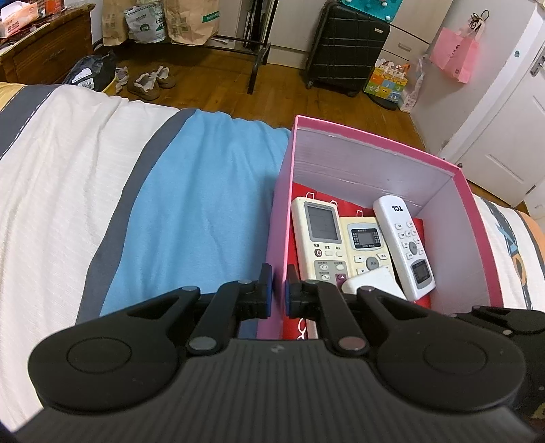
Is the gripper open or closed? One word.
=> Closed
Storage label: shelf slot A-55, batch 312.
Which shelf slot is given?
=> A-55
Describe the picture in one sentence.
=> A black gripper is in front of a pink-edged box holding several white remotes on a bed with blue, white and grey striped fabric, with a wooden floor behind.
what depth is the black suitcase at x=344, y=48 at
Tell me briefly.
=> Somewhere near 1119 millimeters.
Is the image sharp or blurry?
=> Mostly sharp
